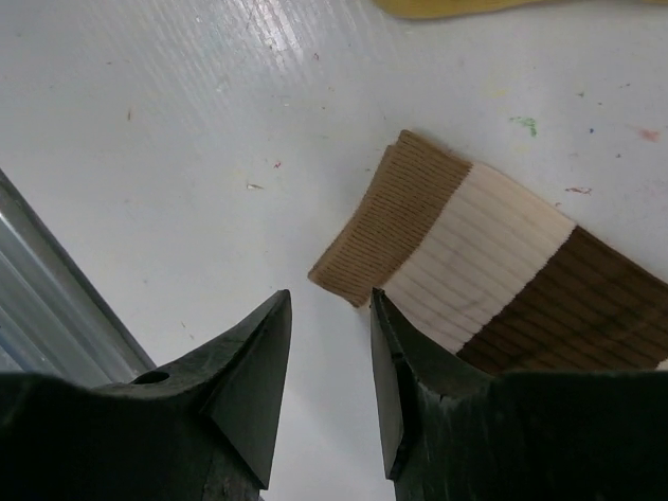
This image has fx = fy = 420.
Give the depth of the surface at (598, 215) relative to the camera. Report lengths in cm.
~15.1 cm

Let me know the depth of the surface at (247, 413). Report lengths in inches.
~3.5 in

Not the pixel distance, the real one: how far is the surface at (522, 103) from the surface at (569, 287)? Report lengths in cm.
~7.5 cm

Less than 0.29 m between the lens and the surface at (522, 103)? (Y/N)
Y

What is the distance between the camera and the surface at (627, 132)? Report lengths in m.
~0.137 m

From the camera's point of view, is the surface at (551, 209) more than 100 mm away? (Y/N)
Y

